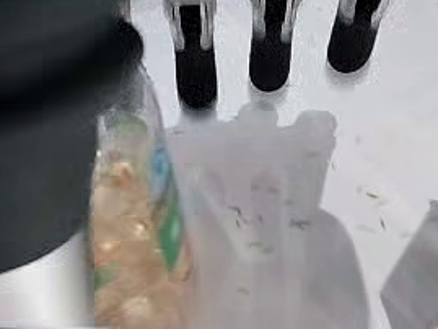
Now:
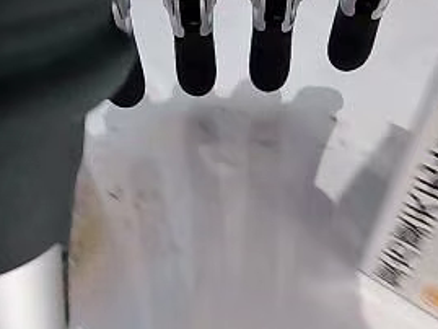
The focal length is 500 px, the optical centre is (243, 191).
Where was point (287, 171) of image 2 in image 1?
[327, 251]
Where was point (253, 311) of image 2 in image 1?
out of view
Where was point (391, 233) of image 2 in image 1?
out of view
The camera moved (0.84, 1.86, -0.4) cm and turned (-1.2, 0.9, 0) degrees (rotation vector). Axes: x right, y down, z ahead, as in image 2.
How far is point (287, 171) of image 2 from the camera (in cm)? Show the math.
Match in image 1: (327, 251)
Lens distortion: small
Corrected for the turn = (327, 251) rotated by (1.2, -0.9, 0) degrees = (319, 240)
Disparity in y = 240 - 171 = 69 px
Pixels from centre = 240 - 191 = 49 px
Depth = (focal length * move down - pixels from centre * move ahead) / disparity = (500 * 1.86 - 49 * (-0.4)) / 69 = (930 - (-19.6)) / 69 = 949.6 / 69 = 13.8 cm
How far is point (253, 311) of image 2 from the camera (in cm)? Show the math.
Match in image 1: out of view, so can't triangulate
Depth ≈ 11.2 cm
